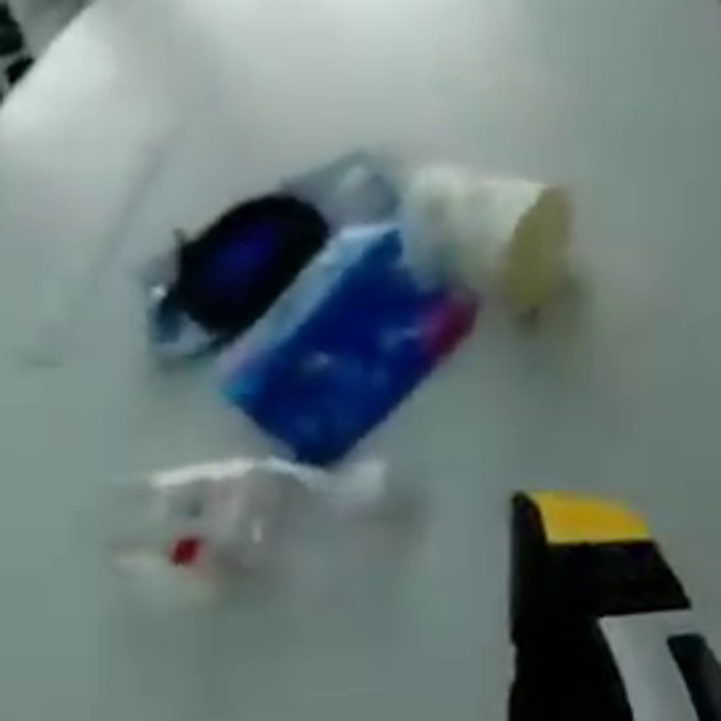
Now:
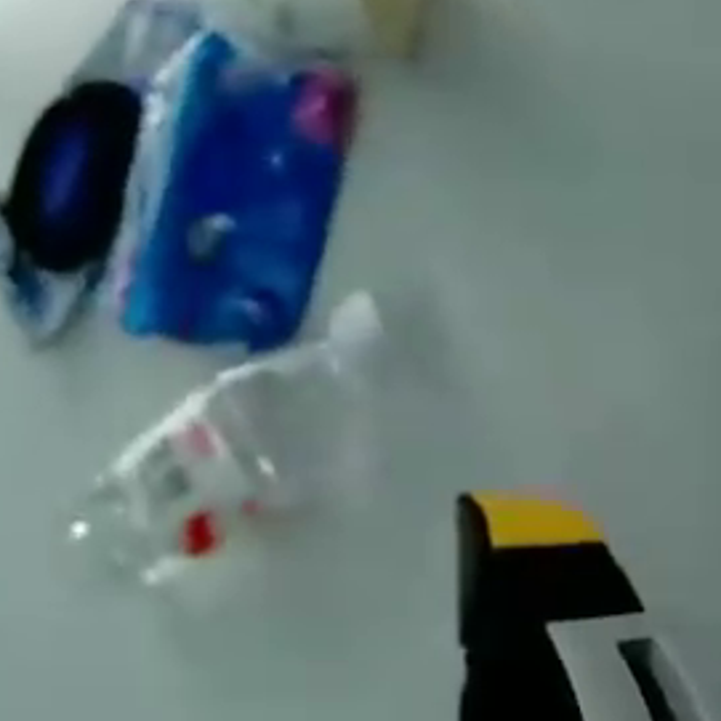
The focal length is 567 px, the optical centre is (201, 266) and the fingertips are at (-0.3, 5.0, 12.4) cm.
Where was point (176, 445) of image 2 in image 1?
[208, 486]
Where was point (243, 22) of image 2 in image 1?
[418, 237]
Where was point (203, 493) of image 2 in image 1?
[207, 528]
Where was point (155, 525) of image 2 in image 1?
[162, 533]
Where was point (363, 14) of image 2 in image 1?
[498, 283]
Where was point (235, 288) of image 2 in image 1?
[311, 413]
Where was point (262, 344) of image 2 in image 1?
[304, 457]
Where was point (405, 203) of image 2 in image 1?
[453, 422]
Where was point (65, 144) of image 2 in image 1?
[254, 232]
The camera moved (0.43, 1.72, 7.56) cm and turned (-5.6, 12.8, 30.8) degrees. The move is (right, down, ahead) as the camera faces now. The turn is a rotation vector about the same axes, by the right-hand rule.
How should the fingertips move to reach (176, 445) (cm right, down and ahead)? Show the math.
In image 1: (208, 486)
Lens distortion: too large to triangulate
Depth ≈ 19.2 cm
Right of the camera ≈ -0.9 cm
Down from the camera ≈ 6.3 cm
Offset = (right, down, depth) − fingertips = (-0.9, 6.3, 19.2) − (-0.3, 5.0, 12.4) = (-0.6, 1.3, 6.8) cm
Between the fingers? no
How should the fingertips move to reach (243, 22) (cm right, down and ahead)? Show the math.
In image 1: (418, 237)
Lens distortion: too large to triangulate
Depth ≈ 22.4 cm
Right of the camera ≈ 1.8 cm
Down from the camera ≈ -10.3 cm
Offset = (right, down, depth) − fingertips = (1.8, -10.3, 22.4) − (-0.3, 5.0, 12.4) = (2.1, -15.3, 10.0) cm
Between the fingers? no
